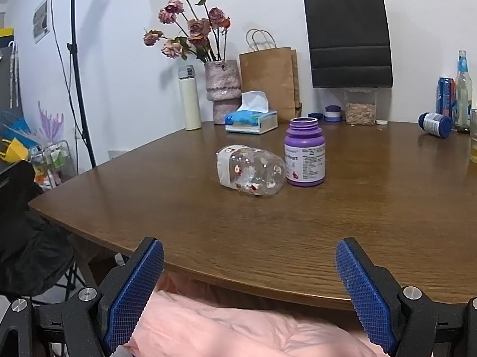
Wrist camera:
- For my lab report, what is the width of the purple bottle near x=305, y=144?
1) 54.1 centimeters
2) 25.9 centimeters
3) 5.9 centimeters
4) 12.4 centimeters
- 3
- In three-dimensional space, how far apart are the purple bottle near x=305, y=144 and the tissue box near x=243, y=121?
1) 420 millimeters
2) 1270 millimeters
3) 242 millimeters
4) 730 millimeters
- 1
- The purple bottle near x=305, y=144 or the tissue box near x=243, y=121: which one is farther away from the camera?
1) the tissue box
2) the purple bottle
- 1
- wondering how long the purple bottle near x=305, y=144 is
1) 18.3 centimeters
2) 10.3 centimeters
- 2
